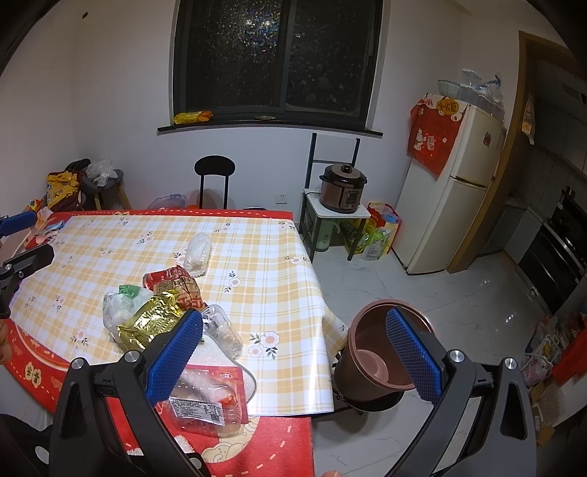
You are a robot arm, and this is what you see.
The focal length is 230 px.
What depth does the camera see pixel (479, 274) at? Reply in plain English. Pixel (479, 274) sits about 173.8 cm away.
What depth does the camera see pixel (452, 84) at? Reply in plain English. Pixel (452, 84) sits about 92.5 cm away.
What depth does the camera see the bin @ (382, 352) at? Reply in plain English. The bin @ (382, 352) sits about 62.2 cm away.
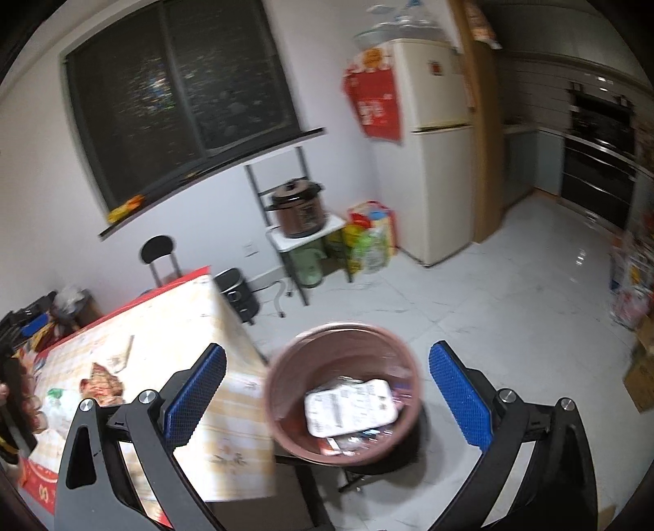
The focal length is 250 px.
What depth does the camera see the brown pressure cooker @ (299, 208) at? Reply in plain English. The brown pressure cooker @ (299, 208) sits about 123.3 cm away.
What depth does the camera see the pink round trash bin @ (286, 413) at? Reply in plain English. The pink round trash bin @ (286, 413) sits about 39.7 cm away.
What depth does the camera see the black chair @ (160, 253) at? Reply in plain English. The black chair @ (160, 253) sits about 111.1 cm away.
